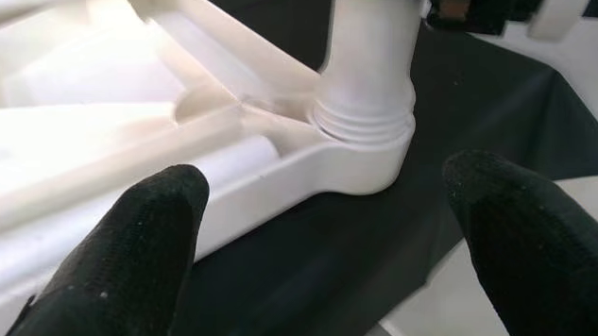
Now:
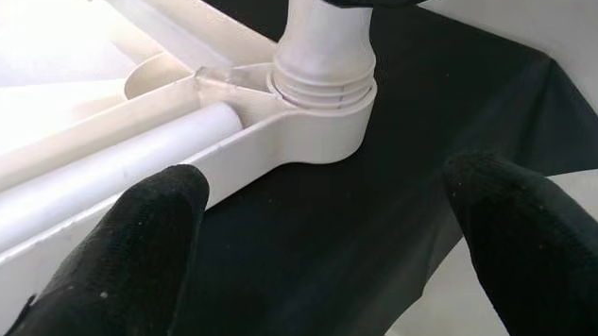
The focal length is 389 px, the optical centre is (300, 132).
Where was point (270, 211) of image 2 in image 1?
[304, 239]
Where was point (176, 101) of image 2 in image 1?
[220, 127]
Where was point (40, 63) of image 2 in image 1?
[99, 83]
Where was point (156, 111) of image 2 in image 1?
[201, 136]
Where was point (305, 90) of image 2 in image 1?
[343, 124]
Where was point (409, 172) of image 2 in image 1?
[445, 208]
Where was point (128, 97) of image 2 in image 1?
[176, 121]
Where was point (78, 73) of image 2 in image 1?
[133, 93]
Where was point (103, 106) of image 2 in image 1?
[153, 127]
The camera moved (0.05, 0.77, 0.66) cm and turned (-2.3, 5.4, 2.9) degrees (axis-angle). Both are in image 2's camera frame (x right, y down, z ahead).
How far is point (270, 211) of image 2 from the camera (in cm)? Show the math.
In image 1: (304, 239)
Lens distortion: small
Corrected for the turn = (304, 239) rotated by (2.3, -5.4, -2.9) degrees = (272, 223)
Shift in y = 223 - 211 = 12 px
Pixels from centre = 223 - 132 = 91 px
Depth = (focal length * move down - pixels from centre * move ahead) / shift = (389 * 0.77 - 91 * 0.66) / 12 = (299.53 - 60.06) / 12 = 239.47 / 12 = 20.0 cm
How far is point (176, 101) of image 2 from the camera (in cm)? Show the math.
In image 1: (220, 127)
Lens distortion: small
Corrected for the turn = (220, 127) rotated by (2.3, -5.4, -2.9) degrees = (180, 116)
Shift in y = 116 - 101 = 15 px
Pixels from centre = 116 - 132 = -16 px
Depth = (focal length * move down - pixels from centre * move ahead) / shift = (389 * 0.77 - (-16) * 0.66) / 15 = (299.53 - (-10.56)) / 15 = 310.09 / 15 = 20.7 cm
